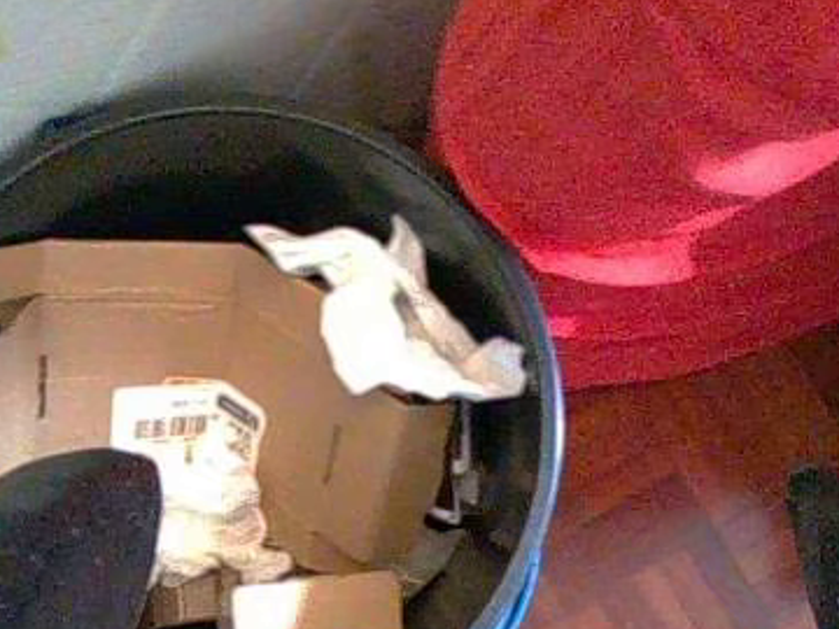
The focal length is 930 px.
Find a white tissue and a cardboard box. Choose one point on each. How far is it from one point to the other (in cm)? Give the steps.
White tissue: at (390, 331), depth: about 43.2 cm
Cardboard box: at (287, 623), depth: about 44.9 cm
Difference in the image plane: about 14.7 cm
Depth difference = 44.9 - 43.2 = 1.7 cm
Straight-line distance = sqrt(difference in the image plane^2 + depth difference^2) = sqrt(14.7^2 + 1.7^2) = 14.8 cm
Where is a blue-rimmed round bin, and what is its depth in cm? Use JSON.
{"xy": [178, 161], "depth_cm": 44.8}
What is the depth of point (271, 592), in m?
0.450
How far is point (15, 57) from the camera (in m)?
0.365
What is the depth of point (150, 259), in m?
0.469
